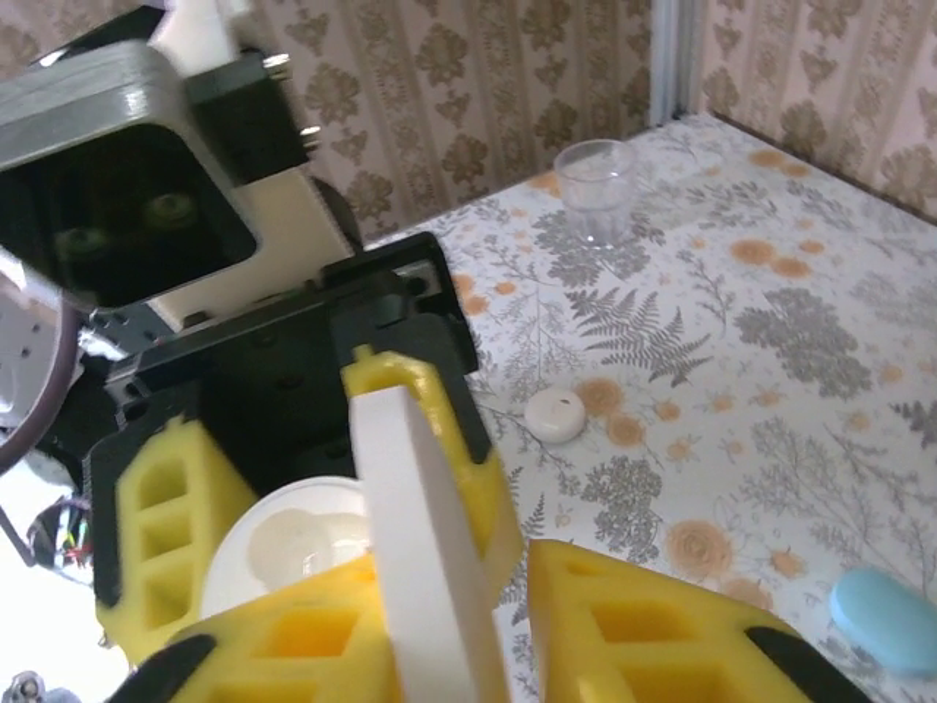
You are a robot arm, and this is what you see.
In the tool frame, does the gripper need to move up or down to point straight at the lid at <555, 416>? down
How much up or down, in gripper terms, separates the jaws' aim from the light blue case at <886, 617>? 195 millimetres down
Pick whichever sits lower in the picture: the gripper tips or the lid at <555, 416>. the gripper tips
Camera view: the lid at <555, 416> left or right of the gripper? right
